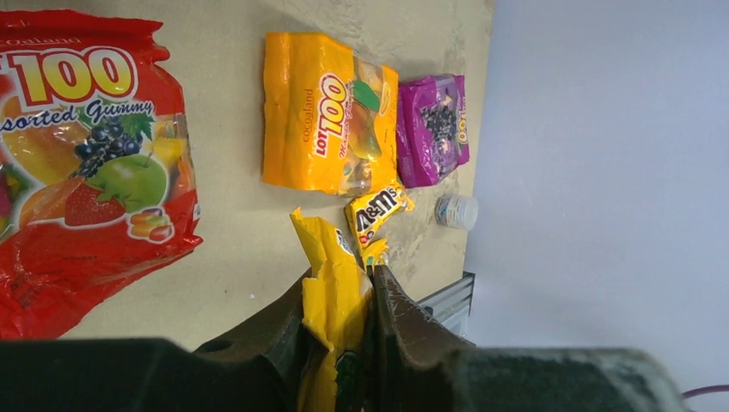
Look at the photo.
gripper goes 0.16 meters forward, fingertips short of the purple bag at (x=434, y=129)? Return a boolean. true
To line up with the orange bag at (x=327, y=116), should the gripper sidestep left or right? left
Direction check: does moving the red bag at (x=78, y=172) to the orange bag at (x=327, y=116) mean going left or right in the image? right
